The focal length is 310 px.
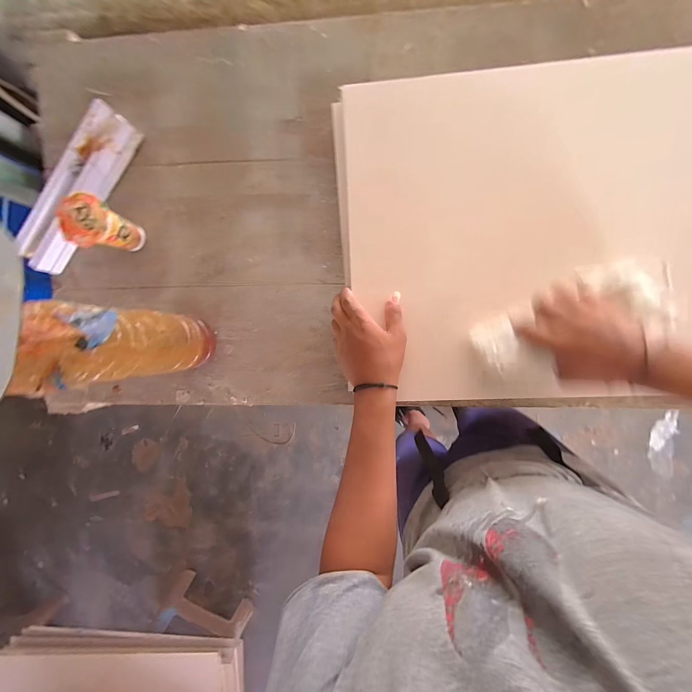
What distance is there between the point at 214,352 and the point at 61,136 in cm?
43.3

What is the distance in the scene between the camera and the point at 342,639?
0.846ft

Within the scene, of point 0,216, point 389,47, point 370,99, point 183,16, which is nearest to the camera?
point 370,99

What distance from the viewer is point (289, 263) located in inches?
20.08

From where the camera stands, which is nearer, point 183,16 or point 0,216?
point 183,16

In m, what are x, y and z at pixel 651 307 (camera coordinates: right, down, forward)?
(0.332, -0.042, 0.332)

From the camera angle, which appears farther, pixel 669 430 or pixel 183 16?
pixel 669 430

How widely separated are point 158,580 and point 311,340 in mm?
1654

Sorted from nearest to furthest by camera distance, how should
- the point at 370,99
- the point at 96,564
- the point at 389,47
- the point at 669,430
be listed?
the point at 370,99, the point at 389,47, the point at 669,430, the point at 96,564

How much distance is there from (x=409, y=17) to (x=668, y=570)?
70.1cm

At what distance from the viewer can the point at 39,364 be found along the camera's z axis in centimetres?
26.5

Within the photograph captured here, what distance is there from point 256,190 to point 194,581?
1.702m

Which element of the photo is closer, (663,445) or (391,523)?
(391,523)

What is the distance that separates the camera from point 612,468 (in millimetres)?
1253

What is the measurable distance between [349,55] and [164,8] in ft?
1.918

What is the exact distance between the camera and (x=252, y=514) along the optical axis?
1.413 metres

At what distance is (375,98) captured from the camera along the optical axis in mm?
395

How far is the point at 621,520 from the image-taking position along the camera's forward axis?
0.221 metres

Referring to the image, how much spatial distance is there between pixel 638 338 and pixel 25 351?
551 millimetres

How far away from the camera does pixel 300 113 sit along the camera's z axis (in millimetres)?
489

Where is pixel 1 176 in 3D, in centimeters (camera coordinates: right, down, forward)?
(-57.2, -28.1, 50.7)

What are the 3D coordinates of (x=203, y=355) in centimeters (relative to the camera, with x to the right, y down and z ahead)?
(-22.1, 1.4, 47.4)

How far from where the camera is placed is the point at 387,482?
0.346 m
